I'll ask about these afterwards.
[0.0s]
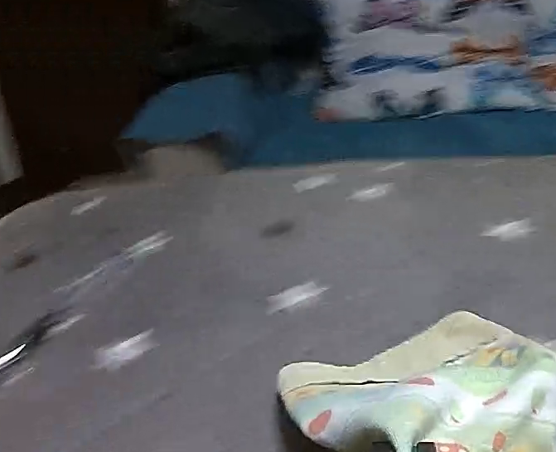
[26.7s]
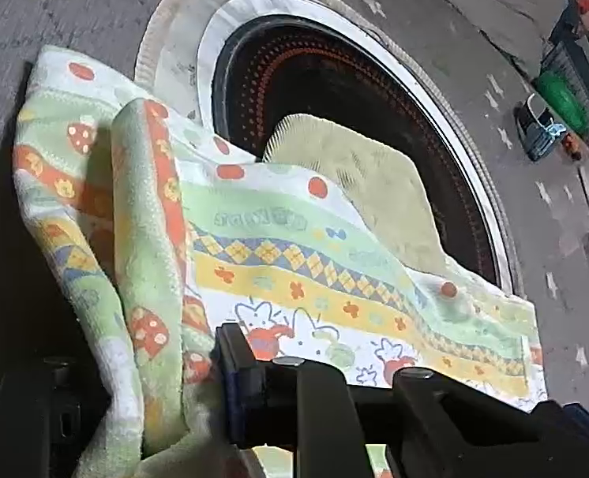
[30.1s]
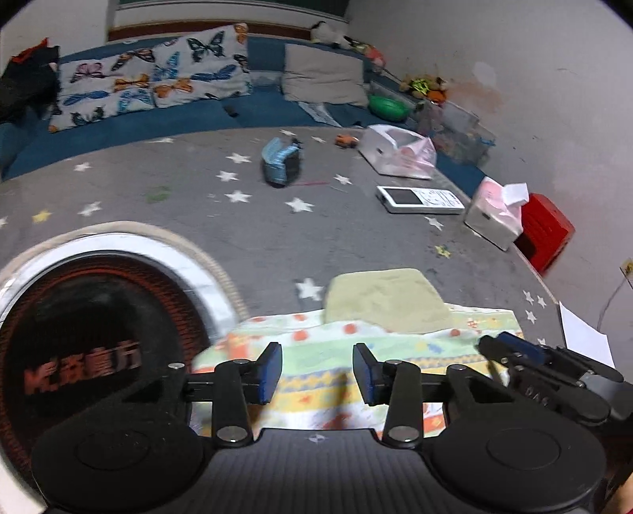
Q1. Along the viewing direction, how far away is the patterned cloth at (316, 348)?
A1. 0.20m

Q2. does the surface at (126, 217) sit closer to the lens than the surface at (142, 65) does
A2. yes

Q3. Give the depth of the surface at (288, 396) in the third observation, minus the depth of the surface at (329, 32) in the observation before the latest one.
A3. -0.20m

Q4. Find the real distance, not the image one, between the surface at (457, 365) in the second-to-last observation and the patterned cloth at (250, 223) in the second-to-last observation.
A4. 0.14m

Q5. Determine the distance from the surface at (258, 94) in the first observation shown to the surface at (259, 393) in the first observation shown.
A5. 1.29m

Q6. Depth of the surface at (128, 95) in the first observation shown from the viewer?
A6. 2.26m

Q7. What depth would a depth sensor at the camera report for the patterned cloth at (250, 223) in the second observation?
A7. 0.20m

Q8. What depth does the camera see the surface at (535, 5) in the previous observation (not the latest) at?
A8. 2.08m

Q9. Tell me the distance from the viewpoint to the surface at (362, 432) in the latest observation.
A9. 0.06m

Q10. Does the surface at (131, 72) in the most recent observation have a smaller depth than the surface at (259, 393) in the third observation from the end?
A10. no

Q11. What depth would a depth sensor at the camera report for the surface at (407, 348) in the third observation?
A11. 0.22m

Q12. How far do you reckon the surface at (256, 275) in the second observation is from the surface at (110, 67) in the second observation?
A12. 0.10m

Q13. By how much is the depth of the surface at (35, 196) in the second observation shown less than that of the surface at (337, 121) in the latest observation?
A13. 1.32m

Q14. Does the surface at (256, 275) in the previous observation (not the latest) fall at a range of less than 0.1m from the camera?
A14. no

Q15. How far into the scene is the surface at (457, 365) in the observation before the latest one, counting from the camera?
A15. 0.28m

